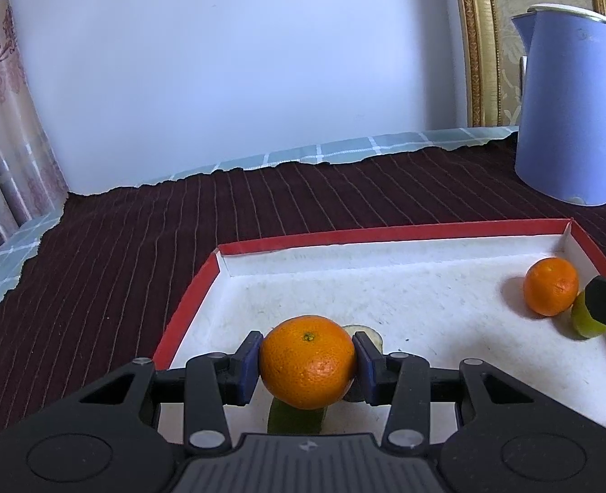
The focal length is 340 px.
Question: Depth of the small yellow-green fruit from the viewer? Round it. Tell me briefly.
Answer: Maybe 6 in.

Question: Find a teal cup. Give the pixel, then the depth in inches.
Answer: I can't answer that: there isn't a teal cup in the photo.

Question: Point to a round orange tangerine, then give the depth in inches.
Answer: (307,361), 5 in

